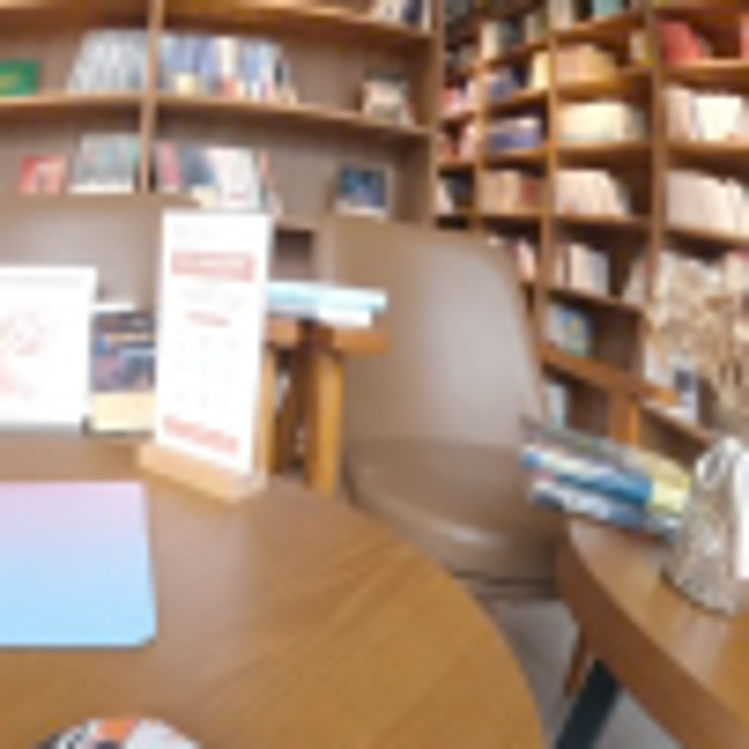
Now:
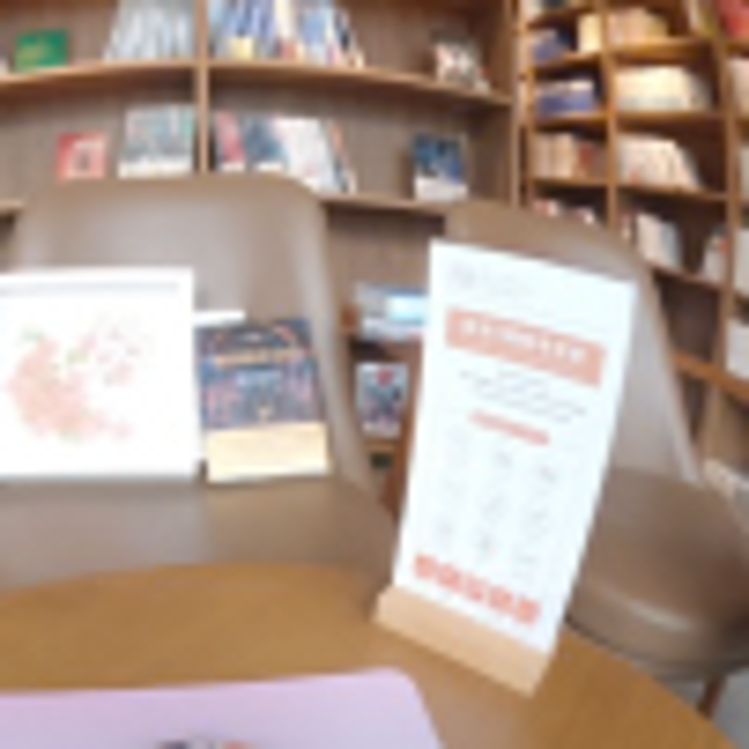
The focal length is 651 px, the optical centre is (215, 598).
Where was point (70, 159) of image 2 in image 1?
[31, 178]
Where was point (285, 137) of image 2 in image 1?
[219, 165]
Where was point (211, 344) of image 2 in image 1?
[104, 327]
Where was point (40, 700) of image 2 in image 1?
out of view
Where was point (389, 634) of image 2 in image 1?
[145, 471]
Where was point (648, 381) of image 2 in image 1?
[507, 368]
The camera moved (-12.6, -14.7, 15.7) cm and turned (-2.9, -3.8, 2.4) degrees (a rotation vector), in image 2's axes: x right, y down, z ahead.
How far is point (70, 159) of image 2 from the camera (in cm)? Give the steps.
Match in image 1: (31, 178)
Lens distortion: too large to triangulate
Depth ≈ 153.8 cm
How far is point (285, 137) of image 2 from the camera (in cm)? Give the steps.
Match in image 1: (219, 165)
Lens distortion: too large to triangulate
Depth ≈ 135.5 cm
